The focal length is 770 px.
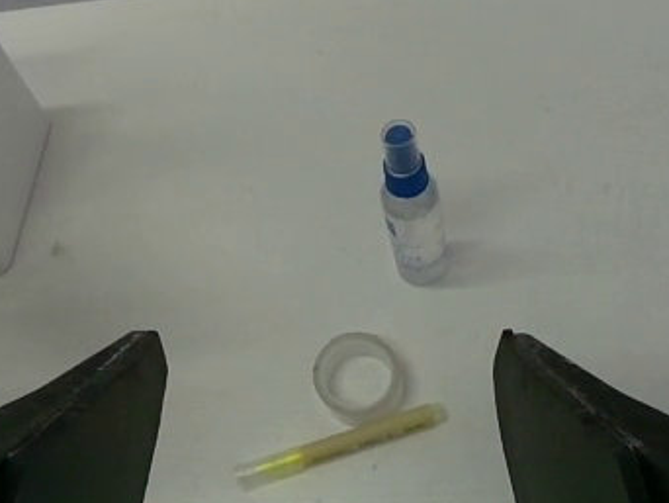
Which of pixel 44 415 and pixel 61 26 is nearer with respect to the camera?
pixel 44 415

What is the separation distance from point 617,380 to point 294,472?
0.607ft

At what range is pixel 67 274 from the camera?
0.530 meters

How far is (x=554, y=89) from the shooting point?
1.743ft

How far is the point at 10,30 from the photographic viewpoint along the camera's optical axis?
0.676 metres

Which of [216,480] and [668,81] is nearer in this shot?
[216,480]

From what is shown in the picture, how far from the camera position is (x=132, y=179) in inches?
22.13

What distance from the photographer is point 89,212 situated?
1.816 ft

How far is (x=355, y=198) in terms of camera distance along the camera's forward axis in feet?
1.695

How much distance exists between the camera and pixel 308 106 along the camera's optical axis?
0.565 m

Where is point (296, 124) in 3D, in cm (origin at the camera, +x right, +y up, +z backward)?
(-2.8, 9.2, -55.9)

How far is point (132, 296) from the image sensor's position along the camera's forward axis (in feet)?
1.677

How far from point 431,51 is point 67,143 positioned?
0.287 metres

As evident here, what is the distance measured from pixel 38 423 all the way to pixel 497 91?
0.487 meters

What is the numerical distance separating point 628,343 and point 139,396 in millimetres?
361

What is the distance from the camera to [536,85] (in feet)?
1.760

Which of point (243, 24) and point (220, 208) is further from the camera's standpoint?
point (243, 24)

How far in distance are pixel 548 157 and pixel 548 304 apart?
0.106 meters

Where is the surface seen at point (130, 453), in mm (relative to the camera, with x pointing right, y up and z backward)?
(-34, -34, -128)

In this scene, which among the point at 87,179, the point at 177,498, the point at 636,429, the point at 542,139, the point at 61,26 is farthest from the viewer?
the point at 61,26

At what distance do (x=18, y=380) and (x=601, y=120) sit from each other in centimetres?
41.9

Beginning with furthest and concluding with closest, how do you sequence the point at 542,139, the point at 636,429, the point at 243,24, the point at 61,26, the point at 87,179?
the point at 61,26, the point at 243,24, the point at 87,179, the point at 542,139, the point at 636,429

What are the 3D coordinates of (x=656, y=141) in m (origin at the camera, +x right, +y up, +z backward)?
(0.207, 0.071, -0.495)
